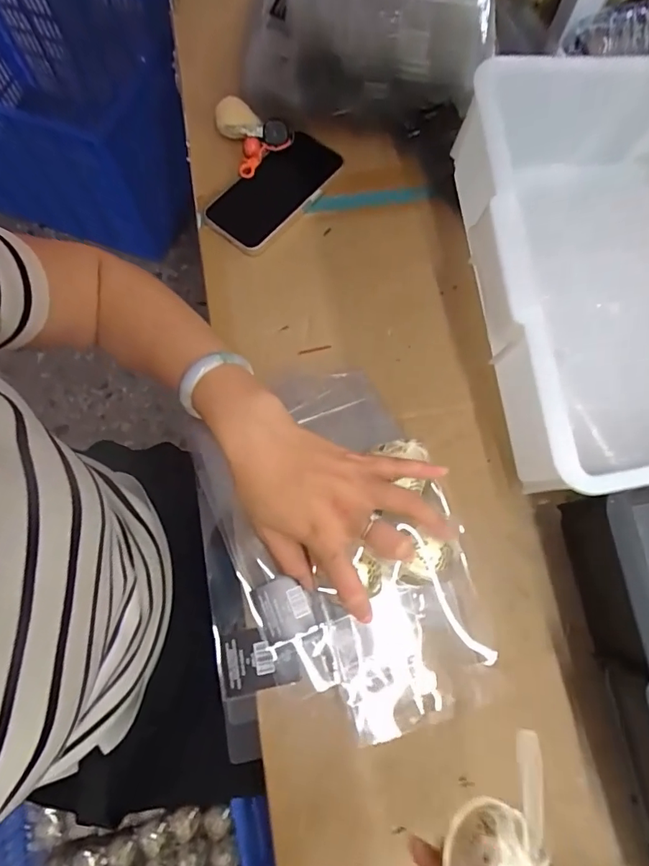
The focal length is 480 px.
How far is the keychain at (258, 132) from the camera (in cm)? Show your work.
Opposite edges: (221, 100), (266, 155)
True size ≈ 7.3 cm
Size in the image = √((266 − 221)² + (155 − 100)²) = 71 px
Distance from the camera = focal length × true size ÷ size in the image = 480 × 7.3 ÷ 71 = 49.4 cm
